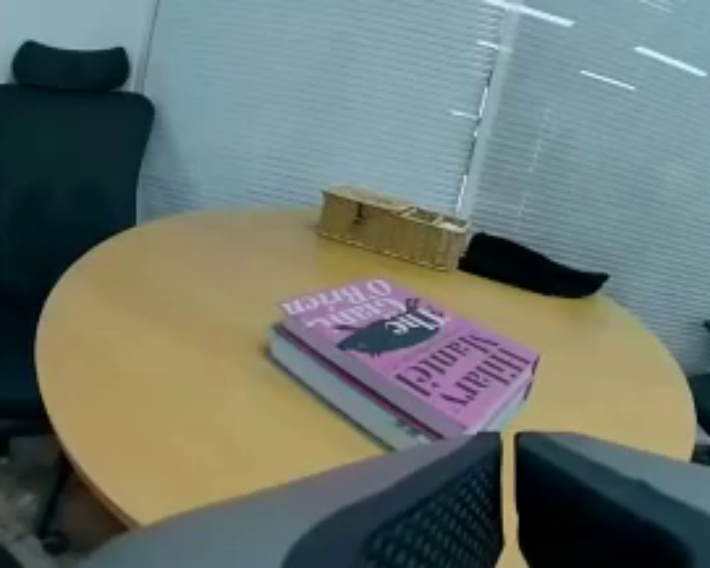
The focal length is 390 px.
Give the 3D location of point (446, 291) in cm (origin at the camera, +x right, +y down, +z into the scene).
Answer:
(15.5, 1.5, 67.6)

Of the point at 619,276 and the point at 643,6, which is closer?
the point at 643,6

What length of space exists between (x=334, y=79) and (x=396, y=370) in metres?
0.918

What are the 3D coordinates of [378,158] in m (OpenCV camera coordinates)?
(0.054, -0.343, 1.068)

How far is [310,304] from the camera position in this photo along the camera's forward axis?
17.15 inches

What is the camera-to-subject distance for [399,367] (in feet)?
1.149

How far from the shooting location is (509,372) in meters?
0.354

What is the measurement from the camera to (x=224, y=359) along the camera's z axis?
1.436 feet

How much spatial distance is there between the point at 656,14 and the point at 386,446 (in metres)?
1.223

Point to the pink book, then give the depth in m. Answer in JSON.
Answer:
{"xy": [423, 354], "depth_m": 0.373}

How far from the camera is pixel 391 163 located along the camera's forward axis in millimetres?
1066

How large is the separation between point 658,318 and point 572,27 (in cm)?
95.9

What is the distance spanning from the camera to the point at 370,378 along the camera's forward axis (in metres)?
0.347

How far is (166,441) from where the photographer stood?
328 millimetres

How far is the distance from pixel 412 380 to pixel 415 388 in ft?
0.034

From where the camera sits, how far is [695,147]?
0.811m

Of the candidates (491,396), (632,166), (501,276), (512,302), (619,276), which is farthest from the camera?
(619,276)

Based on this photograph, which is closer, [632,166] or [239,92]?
[632,166]
